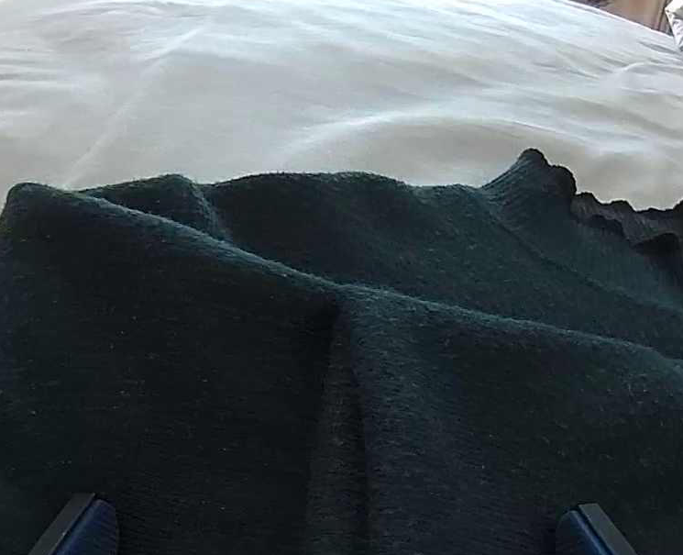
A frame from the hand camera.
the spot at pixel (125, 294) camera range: 5.3 in
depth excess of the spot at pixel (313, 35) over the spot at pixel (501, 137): 4.8 in
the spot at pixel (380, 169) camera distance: 9.6 in
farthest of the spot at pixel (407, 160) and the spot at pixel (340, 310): the spot at pixel (407, 160)
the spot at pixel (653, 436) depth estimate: 4.6 in
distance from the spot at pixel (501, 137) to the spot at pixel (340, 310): 7.4 in
